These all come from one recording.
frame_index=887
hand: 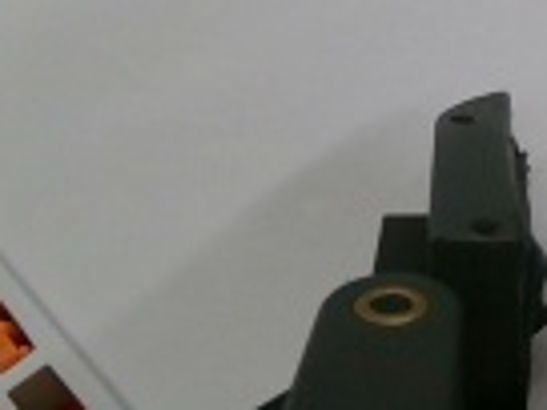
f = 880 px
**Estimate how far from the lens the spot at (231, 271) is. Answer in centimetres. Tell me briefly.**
10.3 cm.

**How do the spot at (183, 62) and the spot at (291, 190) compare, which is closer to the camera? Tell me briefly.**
It looks like the spot at (291, 190) is nearer.

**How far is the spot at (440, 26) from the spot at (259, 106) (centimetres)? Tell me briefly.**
About 2.7 cm.

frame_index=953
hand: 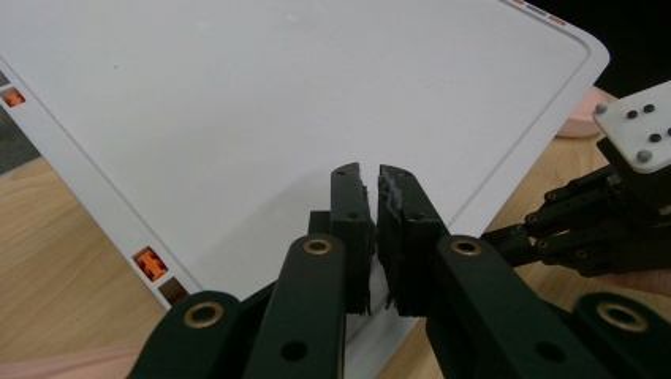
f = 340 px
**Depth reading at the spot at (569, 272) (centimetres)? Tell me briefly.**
30.2 cm.

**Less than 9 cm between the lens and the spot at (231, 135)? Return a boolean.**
False

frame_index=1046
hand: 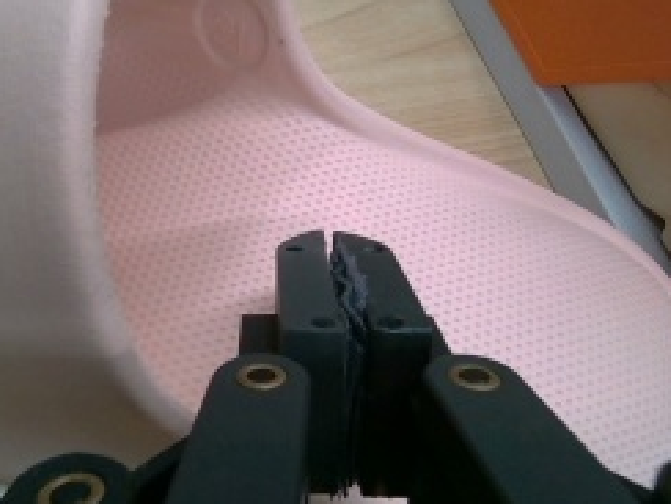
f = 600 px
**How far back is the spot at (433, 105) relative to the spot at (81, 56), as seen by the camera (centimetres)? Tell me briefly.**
Roughly 12.6 cm.

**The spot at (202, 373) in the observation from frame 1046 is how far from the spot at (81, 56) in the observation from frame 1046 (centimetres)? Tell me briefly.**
approx 5.7 cm

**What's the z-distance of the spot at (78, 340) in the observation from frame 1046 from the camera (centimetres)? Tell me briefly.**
Roughly 6.8 cm from the viewpoint.

